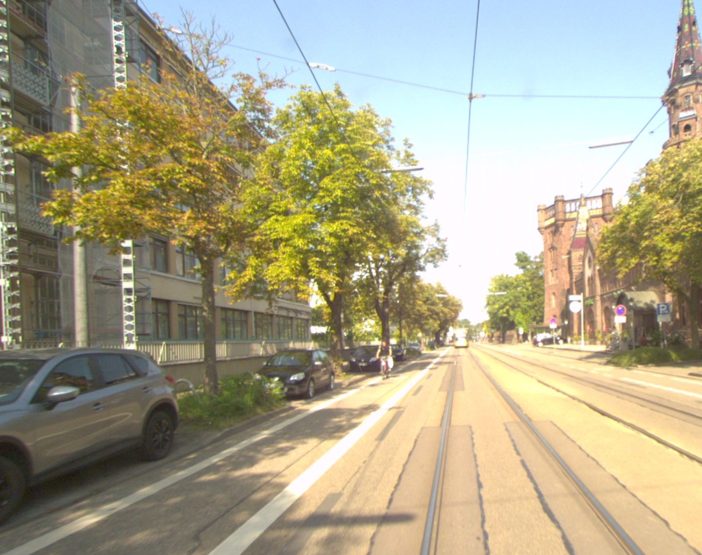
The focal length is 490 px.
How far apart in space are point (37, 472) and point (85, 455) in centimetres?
64

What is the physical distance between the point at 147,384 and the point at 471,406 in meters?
6.96

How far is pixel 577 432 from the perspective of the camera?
7.31 metres

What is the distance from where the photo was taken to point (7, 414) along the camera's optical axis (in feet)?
18.2

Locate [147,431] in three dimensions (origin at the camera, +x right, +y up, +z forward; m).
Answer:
(-2.74, -2.20, 7.41)

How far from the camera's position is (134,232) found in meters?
10.2

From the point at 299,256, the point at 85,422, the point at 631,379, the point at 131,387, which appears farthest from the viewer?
the point at 299,256

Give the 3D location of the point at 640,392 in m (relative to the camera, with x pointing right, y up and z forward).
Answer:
(7.90, -3.06, 11.75)

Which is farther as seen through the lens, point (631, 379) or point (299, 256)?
point (299, 256)

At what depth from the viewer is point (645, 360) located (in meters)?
20.7

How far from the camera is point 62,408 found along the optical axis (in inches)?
227

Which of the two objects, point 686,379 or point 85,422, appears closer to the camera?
point 85,422

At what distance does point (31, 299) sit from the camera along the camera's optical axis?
19.9 m

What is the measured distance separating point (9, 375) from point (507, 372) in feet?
62.0

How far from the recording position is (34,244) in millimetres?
19687

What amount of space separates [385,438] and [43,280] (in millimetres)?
17194

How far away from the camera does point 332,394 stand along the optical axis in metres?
16.7

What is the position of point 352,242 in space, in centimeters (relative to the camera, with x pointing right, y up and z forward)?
(30, 132, 2048)

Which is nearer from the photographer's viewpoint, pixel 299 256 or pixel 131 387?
pixel 131 387

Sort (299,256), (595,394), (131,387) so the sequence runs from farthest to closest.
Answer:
(299,256), (595,394), (131,387)

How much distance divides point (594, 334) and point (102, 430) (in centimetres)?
5036

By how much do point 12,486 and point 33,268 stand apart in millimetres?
15022

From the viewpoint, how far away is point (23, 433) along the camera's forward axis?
5.49 meters
